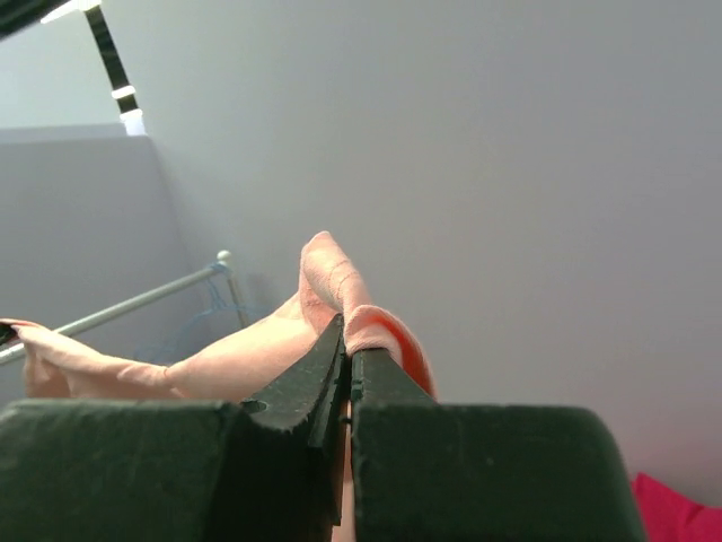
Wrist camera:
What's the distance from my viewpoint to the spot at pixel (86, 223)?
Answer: 36.7 in
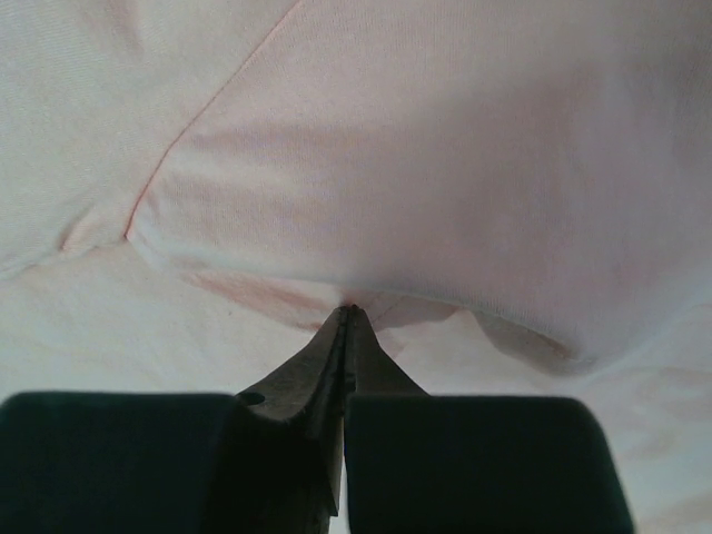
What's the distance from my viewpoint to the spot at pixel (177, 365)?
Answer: 7.0 in
